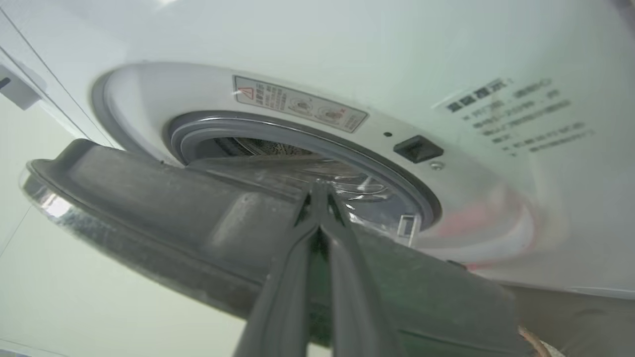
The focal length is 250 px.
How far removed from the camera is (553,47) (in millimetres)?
66

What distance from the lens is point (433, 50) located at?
0.08m

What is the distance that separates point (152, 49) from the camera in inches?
4.63

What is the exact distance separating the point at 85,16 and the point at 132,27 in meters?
0.02

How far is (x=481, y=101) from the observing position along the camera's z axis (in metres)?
0.09

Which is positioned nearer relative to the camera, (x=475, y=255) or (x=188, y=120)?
(x=188, y=120)

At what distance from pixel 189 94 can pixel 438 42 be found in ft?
0.52

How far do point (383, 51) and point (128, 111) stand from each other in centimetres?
22.7

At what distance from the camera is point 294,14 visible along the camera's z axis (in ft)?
0.27

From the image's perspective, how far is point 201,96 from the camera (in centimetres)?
16.8

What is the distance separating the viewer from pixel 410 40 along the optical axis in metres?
0.08

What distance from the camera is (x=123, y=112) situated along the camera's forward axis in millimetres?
215

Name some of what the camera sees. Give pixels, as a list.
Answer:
- warning label (300,103)
- black latch socket (417,149)
- washing machine door (149,208)

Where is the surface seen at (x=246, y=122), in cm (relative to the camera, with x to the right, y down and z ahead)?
(-5.1, -4.0, 18.3)

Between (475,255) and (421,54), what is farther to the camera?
(475,255)

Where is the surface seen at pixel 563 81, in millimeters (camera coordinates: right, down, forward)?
(80, -30, 74)
